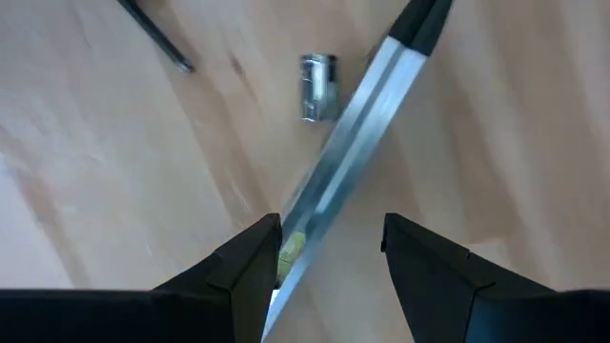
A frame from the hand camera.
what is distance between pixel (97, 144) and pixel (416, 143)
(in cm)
14.7
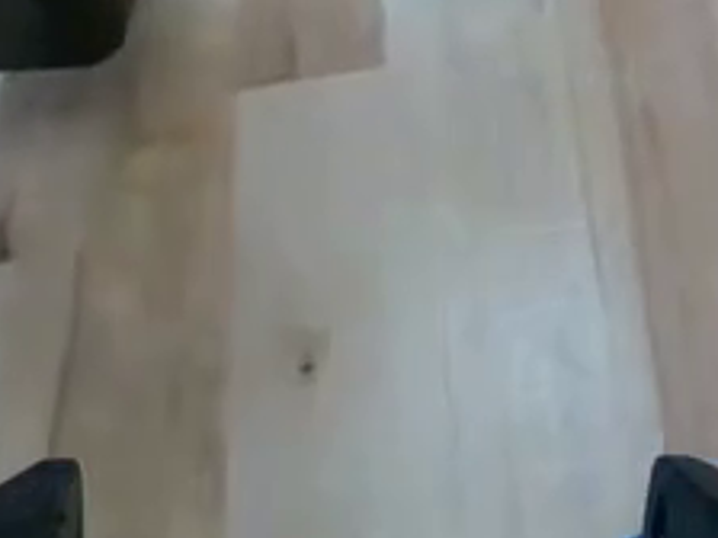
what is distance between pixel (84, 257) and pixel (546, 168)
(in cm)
11.3
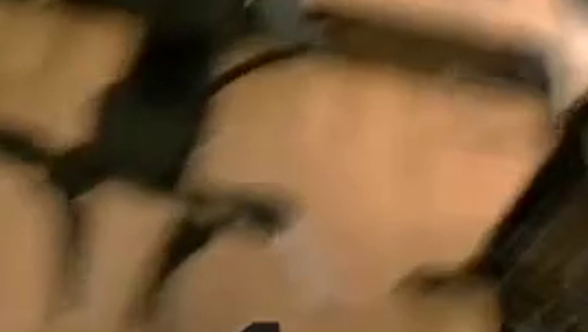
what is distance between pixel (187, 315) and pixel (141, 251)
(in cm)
6.8
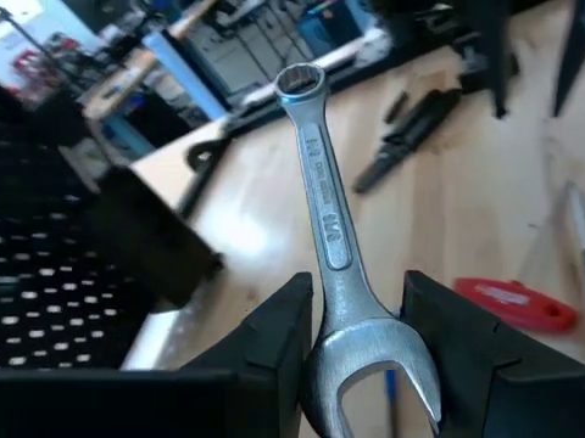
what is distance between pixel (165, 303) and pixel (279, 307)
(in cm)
35.0
